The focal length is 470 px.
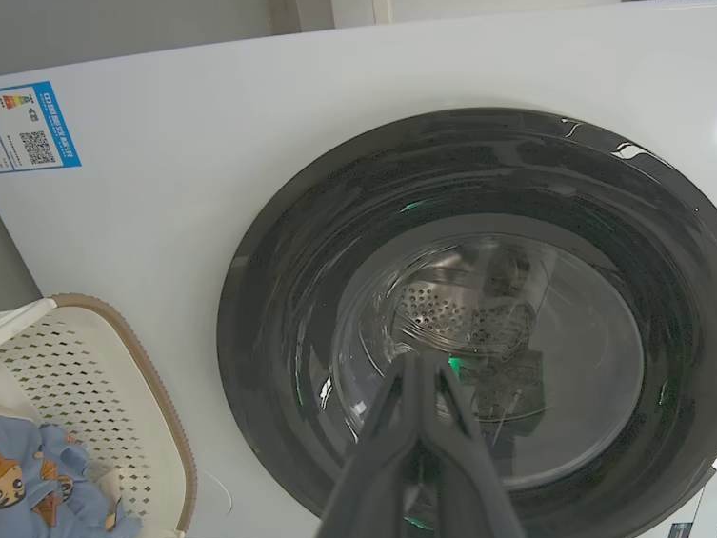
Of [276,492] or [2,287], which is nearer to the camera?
[2,287]

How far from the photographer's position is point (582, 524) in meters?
0.427

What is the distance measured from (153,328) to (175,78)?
0.752ft

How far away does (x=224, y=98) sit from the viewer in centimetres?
34.2

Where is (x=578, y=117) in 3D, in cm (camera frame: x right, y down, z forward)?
(14.5, -10.1, 29.5)

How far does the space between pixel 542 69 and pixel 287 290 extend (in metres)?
0.240

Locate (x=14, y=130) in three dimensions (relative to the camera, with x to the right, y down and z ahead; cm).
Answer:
(-26.0, -10.5, 39.4)

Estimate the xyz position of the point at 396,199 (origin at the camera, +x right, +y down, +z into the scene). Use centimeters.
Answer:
(2.6, -4.7, 32.4)

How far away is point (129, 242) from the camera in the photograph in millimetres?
420

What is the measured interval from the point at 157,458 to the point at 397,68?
17.37 inches

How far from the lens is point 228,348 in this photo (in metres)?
0.418

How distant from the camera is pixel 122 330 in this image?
432 millimetres

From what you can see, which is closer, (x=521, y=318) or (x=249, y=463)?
(x=521, y=318)

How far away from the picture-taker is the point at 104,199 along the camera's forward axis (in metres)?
0.405

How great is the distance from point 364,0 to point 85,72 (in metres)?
0.689

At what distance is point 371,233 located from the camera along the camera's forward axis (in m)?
0.343

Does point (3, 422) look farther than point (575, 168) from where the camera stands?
Yes

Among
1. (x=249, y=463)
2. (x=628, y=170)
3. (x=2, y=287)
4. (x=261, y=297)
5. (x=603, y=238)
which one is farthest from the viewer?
(x=249, y=463)

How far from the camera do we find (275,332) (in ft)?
1.312

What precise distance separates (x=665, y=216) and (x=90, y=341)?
46.4cm

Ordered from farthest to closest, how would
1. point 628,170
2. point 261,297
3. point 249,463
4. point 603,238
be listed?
point 249,463
point 261,297
point 603,238
point 628,170

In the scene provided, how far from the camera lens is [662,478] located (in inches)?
14.69

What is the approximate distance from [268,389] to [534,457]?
0.901ft
